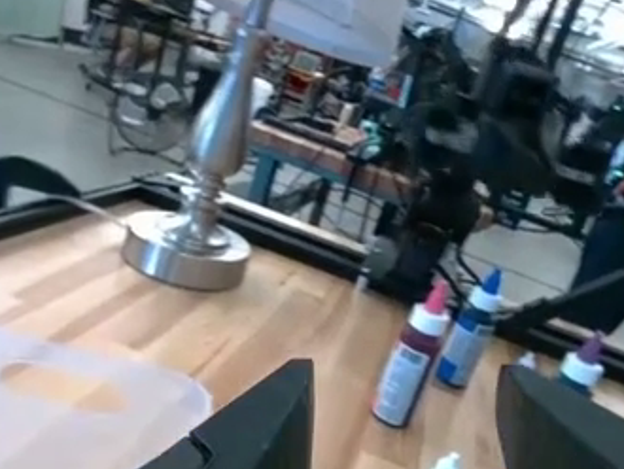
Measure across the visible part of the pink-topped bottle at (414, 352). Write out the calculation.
Actual size ≈ 11.8 cm
Endpoints: (385, 422), (443, 284)
Size in the image = √((443 − 385)² + (422 − 284)²) = 150 px
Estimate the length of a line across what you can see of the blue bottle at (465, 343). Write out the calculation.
Actual size ≈ 11.8 cm
Endpoints: (445, 385), (500, 275)
Size in the image = √((500 − 445)² + (385 − 275)²) = 123 px
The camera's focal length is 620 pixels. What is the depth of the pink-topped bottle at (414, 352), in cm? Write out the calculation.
Distance from the camera = focal length × actual size ÷ size in the image = 620 × 11.8 ÷ 150 = 48.8 cm
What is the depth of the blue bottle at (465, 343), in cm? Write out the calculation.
Distance from the camera = focal length × actual size ÷ size in the image = 620 × 11.8 ÷ 123 = 59.5 cm
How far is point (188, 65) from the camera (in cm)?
473.3
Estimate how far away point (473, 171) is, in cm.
57.3
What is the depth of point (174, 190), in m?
0.843
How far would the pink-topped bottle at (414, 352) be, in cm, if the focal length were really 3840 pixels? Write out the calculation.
Distance from the camera = focal length × actual size ÷ size in the image = 3840 × 11.8 ÷ 150 = 302.1 cm
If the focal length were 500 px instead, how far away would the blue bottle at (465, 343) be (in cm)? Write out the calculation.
Distance from the camera = focal length × actual size ÷ size in the image = 500 × 11.8 ÷ 123 = 48.0 cm
